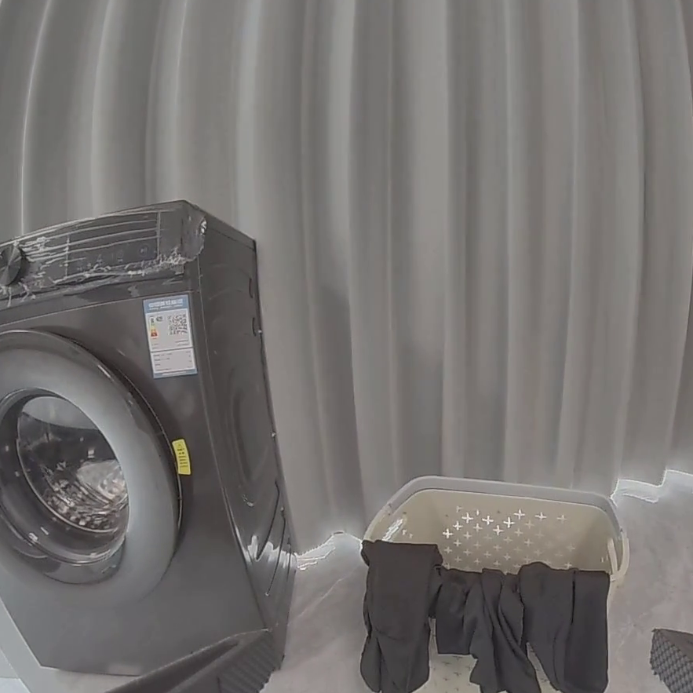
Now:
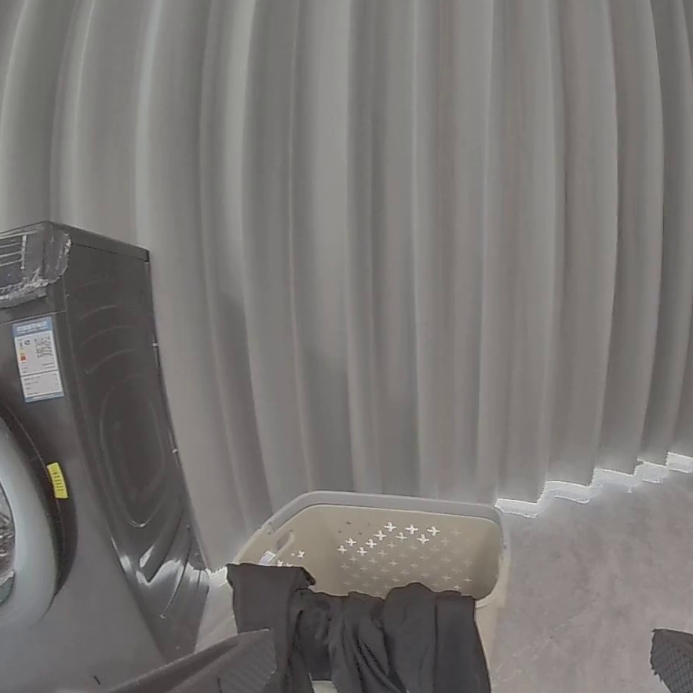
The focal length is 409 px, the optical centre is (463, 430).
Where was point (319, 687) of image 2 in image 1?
[443, 661]
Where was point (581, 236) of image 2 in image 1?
[660, 241]
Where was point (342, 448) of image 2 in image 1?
[433, 439]
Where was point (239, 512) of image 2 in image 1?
[327, 498]
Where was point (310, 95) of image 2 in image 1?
[410, 97]
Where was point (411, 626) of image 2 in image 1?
[549, 599]
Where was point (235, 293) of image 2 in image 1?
[339, 285]
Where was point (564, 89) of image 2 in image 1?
[645, 98]
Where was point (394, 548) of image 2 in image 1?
[500, 533]
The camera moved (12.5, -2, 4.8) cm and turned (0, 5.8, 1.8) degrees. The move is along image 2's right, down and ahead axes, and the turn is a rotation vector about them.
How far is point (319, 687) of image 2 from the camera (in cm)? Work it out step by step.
In image 1: (443, 661)
Lens distortion: too large to triangulate
Estimated depth ≈ 53.6 cm
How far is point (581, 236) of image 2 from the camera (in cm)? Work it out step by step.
In image 1: (660, 241)
Lens distortion: too large to triangulate
Estimated depth ≈ 118.8 cm
